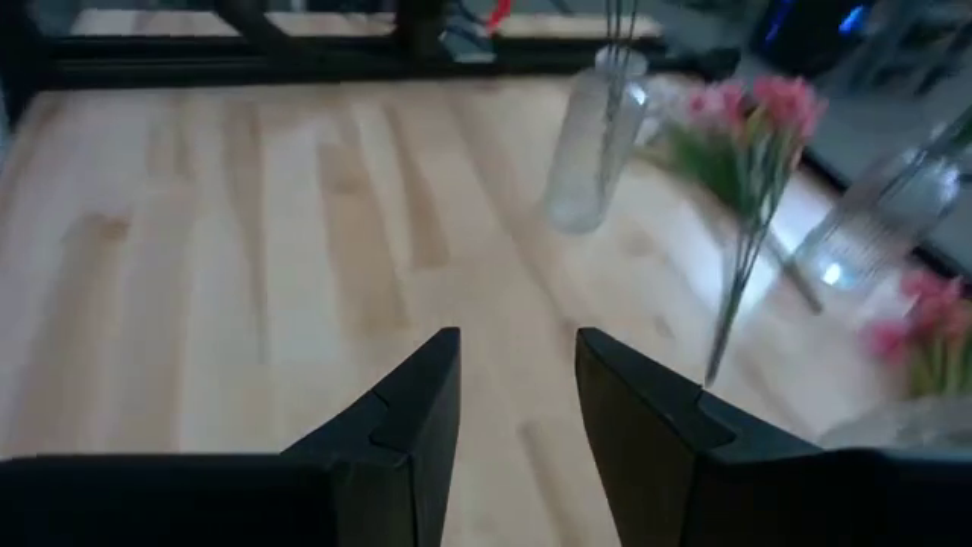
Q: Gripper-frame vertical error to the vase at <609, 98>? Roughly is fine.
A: 46 mm up.
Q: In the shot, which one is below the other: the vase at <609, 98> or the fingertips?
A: The fingertips.
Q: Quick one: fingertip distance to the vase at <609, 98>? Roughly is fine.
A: 267 mm.
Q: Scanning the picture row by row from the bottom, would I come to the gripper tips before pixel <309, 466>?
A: No.
